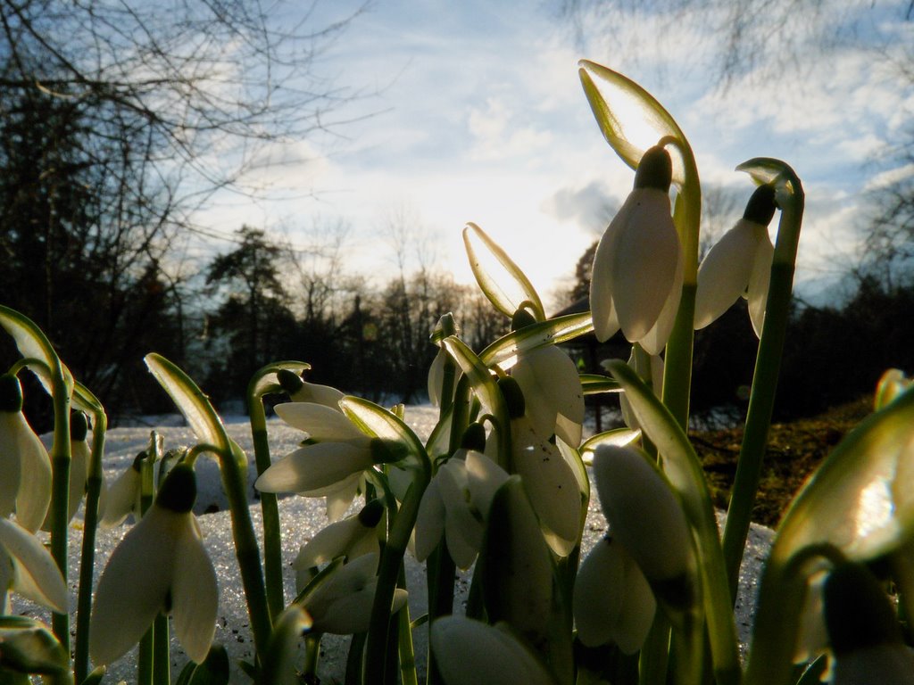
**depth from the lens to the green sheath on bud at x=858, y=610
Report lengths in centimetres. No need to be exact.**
10

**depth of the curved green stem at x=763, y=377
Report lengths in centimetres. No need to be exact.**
14

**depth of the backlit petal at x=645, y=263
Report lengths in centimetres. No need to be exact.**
14

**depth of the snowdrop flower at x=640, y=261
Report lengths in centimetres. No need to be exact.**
14

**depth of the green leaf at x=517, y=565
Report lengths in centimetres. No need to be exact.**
11

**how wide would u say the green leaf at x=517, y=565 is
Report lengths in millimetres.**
8

